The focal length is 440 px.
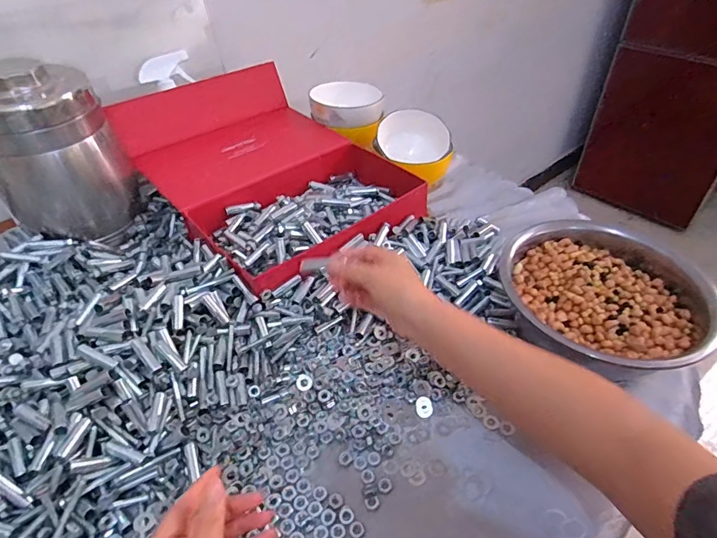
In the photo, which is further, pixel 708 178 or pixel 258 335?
pixel 708 178

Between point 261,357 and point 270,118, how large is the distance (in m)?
0.486

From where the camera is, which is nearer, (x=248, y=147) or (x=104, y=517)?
(x=104, y=517)

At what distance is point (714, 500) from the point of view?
0.261 meters

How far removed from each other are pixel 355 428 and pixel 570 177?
2.253 m

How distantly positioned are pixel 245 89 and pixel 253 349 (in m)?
0.525

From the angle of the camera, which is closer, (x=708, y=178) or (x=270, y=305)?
(x=270, y=305)

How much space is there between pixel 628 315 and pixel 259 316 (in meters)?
0.419

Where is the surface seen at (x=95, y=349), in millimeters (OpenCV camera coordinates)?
(-256, 79, 448)

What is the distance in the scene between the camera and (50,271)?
23.67 inches

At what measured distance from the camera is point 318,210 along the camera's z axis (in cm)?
63.7

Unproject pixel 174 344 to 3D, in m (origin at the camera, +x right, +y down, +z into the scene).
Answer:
(-0.194, 0.081, 0.480)

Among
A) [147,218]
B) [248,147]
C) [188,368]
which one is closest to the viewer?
[188,368]

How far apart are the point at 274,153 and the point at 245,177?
0.080 m

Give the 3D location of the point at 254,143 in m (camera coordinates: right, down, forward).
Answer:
(-0.171, -0.207, 0.761)

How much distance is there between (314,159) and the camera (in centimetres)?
72.8

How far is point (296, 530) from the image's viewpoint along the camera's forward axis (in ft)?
1.241

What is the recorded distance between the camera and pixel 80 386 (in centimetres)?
43.6

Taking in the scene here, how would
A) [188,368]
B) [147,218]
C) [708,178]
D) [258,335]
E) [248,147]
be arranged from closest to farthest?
[188,368], [258,335], [147,218], [248,147], [708,178]

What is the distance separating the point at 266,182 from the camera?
69.5 cm

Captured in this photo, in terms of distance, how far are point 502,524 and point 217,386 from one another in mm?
311

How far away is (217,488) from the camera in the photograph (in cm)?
32.3

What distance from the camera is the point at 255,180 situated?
2.268 feet
